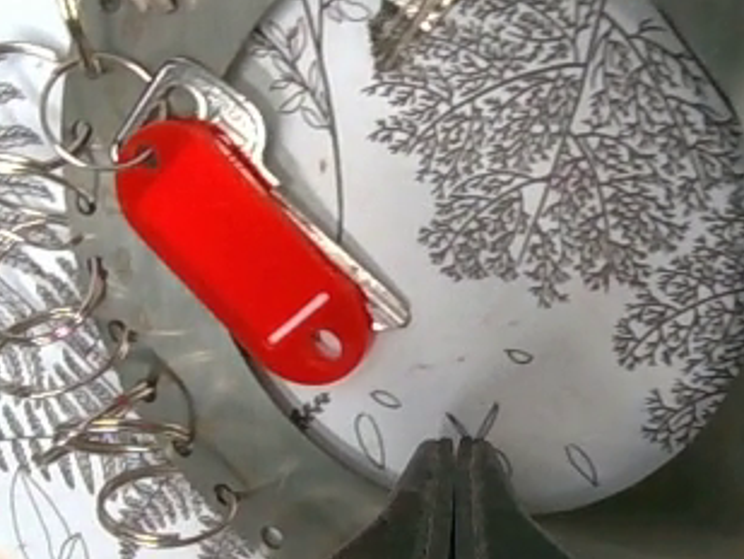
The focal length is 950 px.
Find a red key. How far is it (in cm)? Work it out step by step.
Pixel: (201, 206)
Endpoints: (135, 133), (348, 373)
Size in the image = √((348 − 135)² + (373 − 133)²) = 321 px
True size ≈ 5.1 cm
Distance = focal length × true size ÷ size in the image = 950 × 5.1 ÷ 321 = 15.1 cm
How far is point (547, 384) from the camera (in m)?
0.145
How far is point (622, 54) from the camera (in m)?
0.128
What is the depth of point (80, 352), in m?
0.172
